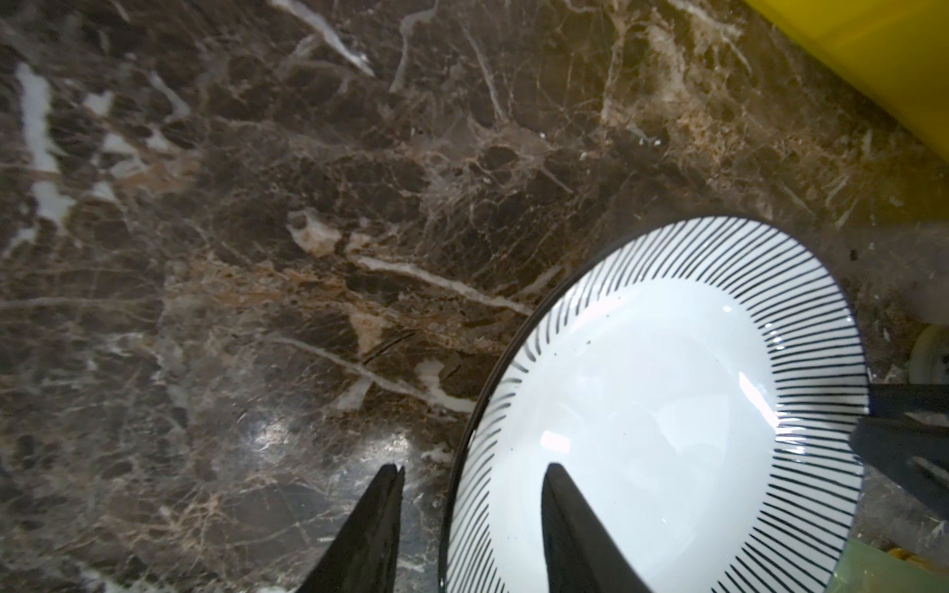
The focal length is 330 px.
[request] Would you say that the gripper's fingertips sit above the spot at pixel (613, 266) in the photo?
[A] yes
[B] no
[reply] B
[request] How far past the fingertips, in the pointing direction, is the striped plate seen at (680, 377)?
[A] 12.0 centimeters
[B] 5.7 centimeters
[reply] B
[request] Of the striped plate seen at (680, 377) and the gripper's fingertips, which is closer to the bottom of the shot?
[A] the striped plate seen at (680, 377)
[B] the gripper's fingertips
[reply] B
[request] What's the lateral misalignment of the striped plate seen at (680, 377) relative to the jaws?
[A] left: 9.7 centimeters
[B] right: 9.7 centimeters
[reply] B
